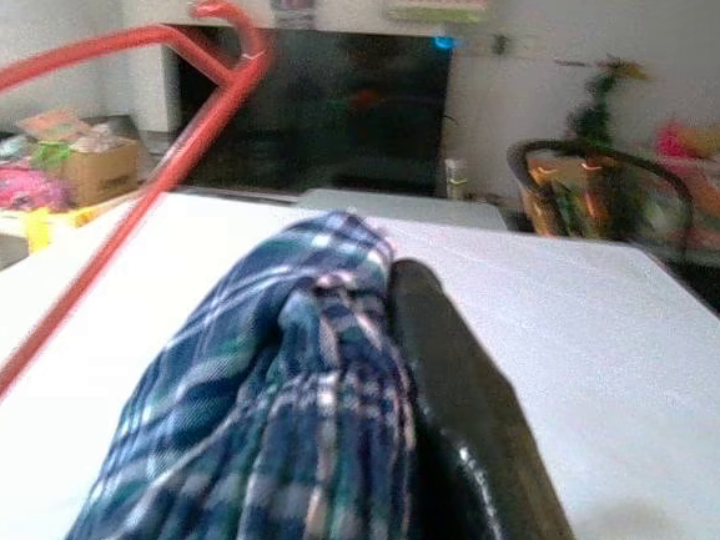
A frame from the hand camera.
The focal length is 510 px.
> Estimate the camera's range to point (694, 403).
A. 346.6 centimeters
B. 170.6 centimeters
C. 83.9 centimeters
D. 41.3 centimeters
D
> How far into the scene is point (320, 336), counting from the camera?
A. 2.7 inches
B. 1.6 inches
A
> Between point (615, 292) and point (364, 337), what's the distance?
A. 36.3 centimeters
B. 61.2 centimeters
B
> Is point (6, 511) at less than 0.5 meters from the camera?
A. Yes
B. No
A
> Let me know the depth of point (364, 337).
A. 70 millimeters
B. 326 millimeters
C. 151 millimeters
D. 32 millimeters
A
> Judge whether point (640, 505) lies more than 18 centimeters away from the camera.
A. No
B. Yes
B
